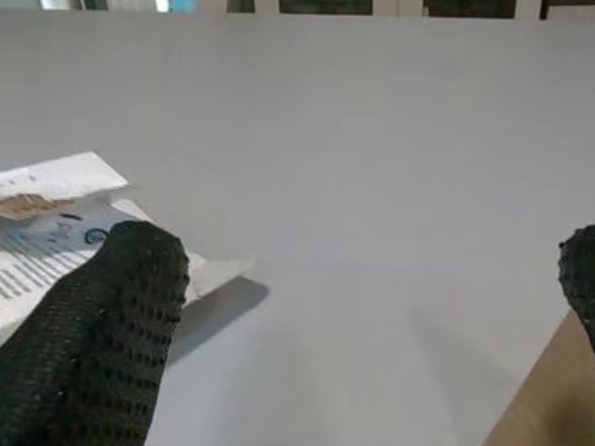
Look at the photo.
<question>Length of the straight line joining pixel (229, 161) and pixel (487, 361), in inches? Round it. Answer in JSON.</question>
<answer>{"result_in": 8}</answer>
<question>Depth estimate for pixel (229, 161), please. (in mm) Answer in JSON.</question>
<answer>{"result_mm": 338}</answer>
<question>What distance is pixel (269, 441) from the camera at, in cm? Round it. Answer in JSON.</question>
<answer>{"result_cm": 17}</answer>
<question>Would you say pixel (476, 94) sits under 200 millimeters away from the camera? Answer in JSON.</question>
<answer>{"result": false}</answer>
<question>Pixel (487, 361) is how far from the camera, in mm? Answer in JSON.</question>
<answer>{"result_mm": 187}</answer>
